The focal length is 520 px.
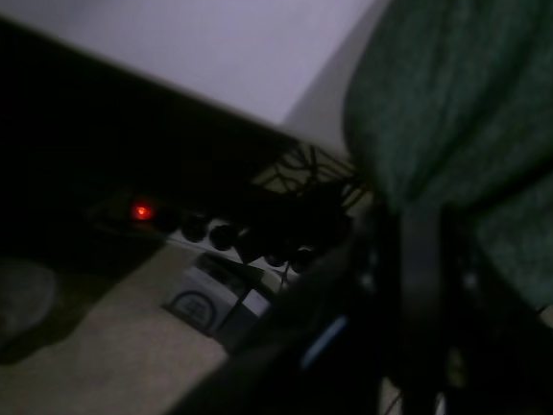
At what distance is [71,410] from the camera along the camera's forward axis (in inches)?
36.50

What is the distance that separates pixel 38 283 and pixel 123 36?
805mm

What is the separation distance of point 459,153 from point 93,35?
0.321 ft

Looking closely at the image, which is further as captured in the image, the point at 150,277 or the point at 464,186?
the point at 150,277

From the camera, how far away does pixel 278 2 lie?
0.491 feet

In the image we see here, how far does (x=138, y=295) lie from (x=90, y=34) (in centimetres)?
80.3

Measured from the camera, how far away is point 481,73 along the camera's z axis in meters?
0.125

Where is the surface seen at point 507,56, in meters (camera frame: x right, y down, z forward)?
(0.058, -0.039, 0.126)

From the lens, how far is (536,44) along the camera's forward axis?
5.19 inches

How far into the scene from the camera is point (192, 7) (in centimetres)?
15.1

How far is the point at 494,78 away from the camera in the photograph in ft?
0.412

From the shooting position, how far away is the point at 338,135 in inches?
5.85

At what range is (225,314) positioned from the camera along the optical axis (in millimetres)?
867

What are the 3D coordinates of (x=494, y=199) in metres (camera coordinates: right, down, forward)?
(0.057, -0.003, 0.131)

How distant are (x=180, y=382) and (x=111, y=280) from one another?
198 millimetres

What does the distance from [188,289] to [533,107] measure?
78.8 cm

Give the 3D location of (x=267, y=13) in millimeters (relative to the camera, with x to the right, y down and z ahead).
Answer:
(-1, -51, 150)

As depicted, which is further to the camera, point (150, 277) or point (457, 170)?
point (150, 277)

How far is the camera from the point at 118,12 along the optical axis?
153 millimetres

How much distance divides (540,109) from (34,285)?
0.867 metres
